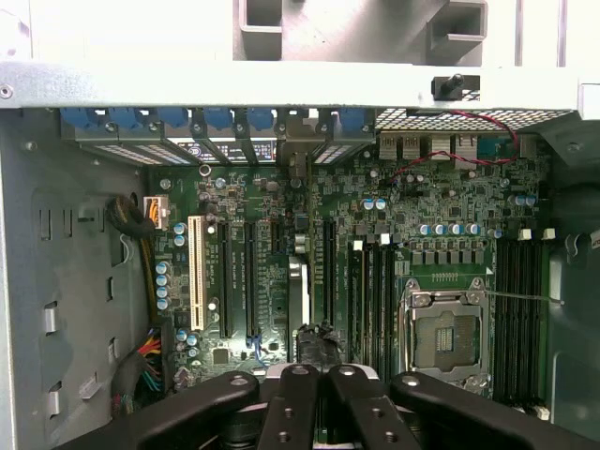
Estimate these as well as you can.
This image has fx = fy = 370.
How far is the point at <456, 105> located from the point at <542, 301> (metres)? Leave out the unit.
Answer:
0.242
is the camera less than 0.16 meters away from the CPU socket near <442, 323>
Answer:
no
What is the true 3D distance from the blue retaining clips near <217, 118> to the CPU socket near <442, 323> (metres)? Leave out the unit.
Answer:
0.242
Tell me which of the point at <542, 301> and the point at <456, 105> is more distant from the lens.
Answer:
point at <542, 301>
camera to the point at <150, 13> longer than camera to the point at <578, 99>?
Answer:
yes
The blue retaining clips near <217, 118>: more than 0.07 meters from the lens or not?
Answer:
yes
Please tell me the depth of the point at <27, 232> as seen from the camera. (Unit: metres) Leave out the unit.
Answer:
0.153
